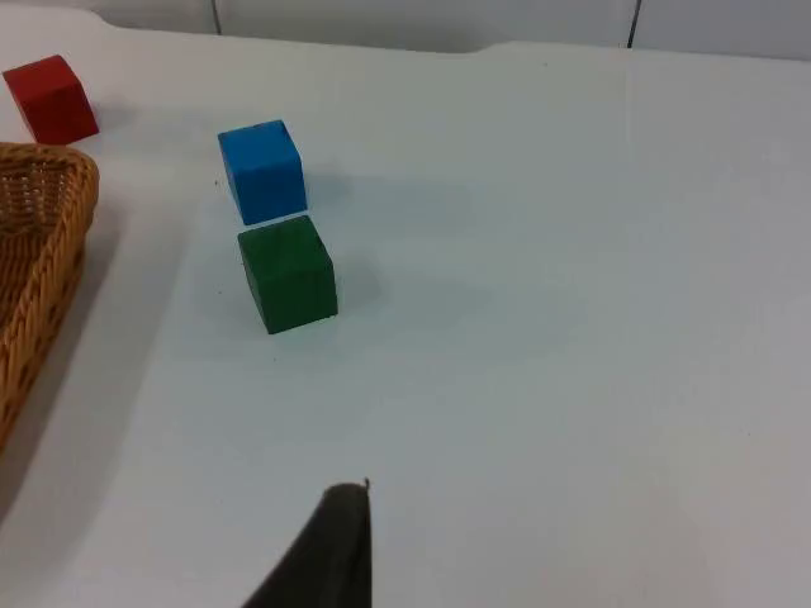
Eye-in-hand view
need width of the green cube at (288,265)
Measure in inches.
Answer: 2.0 inches
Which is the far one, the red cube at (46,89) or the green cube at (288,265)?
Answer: The red cube
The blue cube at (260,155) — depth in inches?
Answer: 21.5 inches
